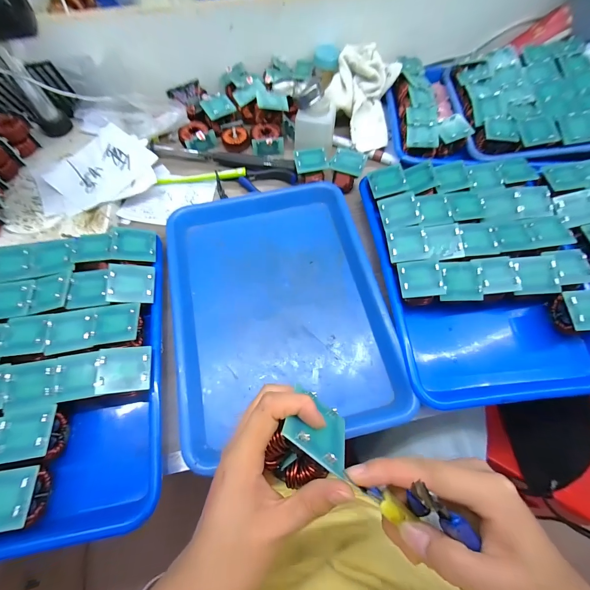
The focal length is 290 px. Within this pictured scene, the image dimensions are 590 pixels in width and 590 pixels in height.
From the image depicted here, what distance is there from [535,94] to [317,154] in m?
0.391

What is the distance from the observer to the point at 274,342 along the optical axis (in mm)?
349

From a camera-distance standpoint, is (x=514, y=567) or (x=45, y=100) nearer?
(x=514, y=567)

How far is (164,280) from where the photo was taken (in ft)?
1.180

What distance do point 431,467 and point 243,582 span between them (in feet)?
0.373

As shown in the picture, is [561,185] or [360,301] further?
[561,185]

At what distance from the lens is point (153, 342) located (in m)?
0.323

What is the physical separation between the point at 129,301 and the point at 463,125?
1.744ft

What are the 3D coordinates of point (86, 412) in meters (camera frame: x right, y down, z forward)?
(-0.229, 0.130, 0.319)

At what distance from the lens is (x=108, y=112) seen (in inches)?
18.48

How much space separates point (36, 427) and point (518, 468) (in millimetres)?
702

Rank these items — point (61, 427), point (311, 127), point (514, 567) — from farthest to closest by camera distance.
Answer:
point (311, 127)
point (61, 427)
point (514, 567)

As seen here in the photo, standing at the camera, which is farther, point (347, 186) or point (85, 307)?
point (347, 186)

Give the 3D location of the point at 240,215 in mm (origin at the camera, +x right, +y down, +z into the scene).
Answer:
(-80, -117, 424)

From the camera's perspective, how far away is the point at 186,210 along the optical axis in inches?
16.20

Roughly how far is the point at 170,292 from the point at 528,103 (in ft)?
2.058

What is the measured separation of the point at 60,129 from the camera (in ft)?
1.521

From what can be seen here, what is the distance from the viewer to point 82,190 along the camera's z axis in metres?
0.414

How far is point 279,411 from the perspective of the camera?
16.7 cm

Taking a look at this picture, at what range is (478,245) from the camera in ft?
1.178

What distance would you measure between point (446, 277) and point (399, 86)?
1.332 feet

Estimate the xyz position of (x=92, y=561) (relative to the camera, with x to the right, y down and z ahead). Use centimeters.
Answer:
(-62.3, 82.2, 89.1)

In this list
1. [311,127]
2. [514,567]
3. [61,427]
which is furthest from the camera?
[311,127]
